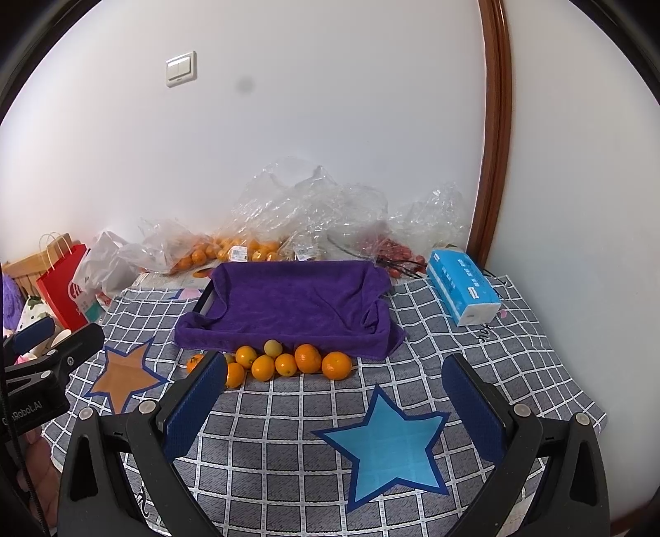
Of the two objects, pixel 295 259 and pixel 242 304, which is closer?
pixel 242 304

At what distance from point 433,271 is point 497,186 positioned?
1.106 ft

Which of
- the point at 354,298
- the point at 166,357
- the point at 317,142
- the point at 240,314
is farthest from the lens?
the point at 317,142

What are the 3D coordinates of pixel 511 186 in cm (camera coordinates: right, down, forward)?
(45.1, -24.2, 50.1)

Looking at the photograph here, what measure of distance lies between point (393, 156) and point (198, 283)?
1.797ft

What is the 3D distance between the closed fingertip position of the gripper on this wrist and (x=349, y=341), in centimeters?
23.1

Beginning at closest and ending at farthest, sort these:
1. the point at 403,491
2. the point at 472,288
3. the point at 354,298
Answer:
the point at 403,491, the point at 472,288, the point at 354,298

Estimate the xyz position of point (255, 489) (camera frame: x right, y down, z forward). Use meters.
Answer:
(-0.088, 0.232, 0.203)

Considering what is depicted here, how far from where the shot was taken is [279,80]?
1.433ft

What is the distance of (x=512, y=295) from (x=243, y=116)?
749 millimetres

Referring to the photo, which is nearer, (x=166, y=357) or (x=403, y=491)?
(x=403, y=491)

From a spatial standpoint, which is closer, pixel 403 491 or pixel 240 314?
pixel 403 491

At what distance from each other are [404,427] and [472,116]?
2.291 ft

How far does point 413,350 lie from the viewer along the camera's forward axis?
0.368 metres

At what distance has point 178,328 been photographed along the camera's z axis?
1.182 feet

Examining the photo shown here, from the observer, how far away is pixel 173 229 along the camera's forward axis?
486mm

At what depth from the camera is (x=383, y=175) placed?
583 millimetres

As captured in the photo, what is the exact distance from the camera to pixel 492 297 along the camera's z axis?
0.383 m

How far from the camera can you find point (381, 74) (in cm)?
43.7

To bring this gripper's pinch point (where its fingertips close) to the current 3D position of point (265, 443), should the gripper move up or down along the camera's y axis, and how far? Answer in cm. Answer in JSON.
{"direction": "down", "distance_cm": 15.3}

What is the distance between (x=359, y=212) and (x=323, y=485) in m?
0.448

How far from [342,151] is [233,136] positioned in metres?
0.269

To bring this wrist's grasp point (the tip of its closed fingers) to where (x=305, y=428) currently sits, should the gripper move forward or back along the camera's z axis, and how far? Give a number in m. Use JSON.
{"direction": "forward", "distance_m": 0.142}

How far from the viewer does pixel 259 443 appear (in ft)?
0.805

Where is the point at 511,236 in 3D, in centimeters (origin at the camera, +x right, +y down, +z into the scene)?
(45.6, -11.6, 53.6)

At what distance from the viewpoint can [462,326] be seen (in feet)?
1.319

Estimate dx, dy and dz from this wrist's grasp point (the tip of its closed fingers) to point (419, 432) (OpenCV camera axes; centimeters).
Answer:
(10.1, 14.7, 12.8)
